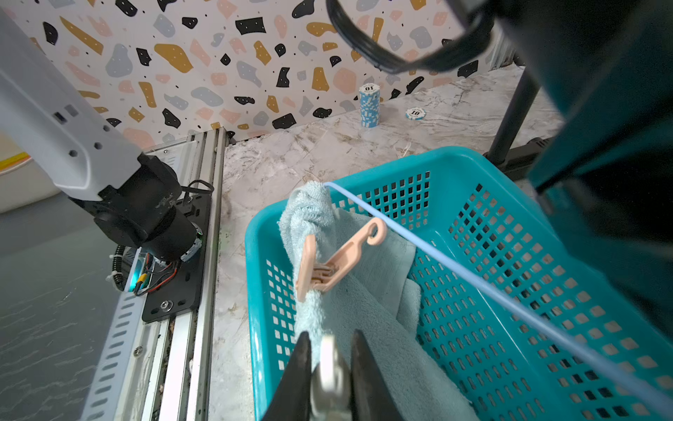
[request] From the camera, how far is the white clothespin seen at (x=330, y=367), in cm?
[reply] 7.1cm
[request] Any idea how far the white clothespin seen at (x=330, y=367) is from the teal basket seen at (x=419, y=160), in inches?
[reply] 9.4in
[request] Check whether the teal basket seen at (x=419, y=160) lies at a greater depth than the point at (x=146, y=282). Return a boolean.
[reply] false
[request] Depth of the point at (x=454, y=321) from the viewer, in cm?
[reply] 25.6cm
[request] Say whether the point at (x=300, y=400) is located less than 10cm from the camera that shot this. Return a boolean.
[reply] true
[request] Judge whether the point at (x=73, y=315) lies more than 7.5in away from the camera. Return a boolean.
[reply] true
